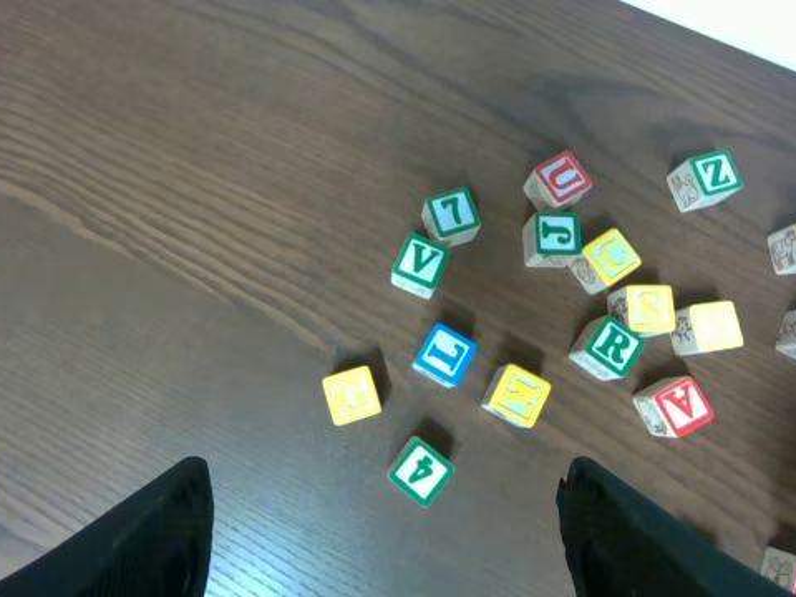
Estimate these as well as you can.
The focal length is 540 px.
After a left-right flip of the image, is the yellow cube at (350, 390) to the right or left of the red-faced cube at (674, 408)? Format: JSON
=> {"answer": "right"}
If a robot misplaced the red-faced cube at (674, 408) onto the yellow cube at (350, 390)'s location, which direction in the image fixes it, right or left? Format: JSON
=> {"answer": "right"}
